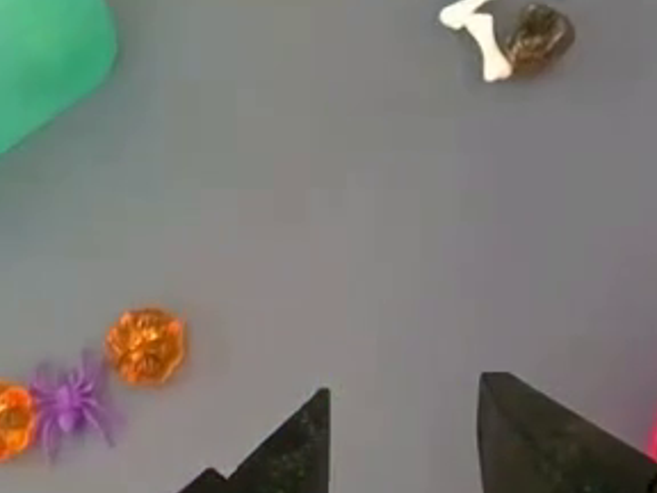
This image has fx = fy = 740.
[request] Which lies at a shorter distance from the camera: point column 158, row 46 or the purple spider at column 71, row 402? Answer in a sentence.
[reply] Of the two, point column 158, row 46 and the purple spider at column 71, row 402, the one nearest the camera is the purple spider at column 71, row 402.
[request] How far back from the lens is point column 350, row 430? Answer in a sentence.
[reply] The distance between the lens and point column 350, row 430 is 21.3 centimeters.
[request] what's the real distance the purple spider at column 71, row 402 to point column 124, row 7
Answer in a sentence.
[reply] The direct distance between the purple spider at column 71, row 402 and point column 124, row 7 works out to 14.5 centimeters.
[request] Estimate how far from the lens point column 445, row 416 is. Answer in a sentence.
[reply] In camera coordinates, point column 445, row 416 has a depth of 21.2 centimeters.
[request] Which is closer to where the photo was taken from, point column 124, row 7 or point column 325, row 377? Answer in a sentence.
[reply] Checking point column 124, row 7 against point column 325, row 377, the one with less depth is point column 325, row 377.
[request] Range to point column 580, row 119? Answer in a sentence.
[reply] Point column 580, row 119 lies at roughly 24.1 centimeters from the camera.
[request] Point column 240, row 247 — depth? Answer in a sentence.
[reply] The estimated depth of point column 240, row 247 from the camera is 23.6 centimeters.
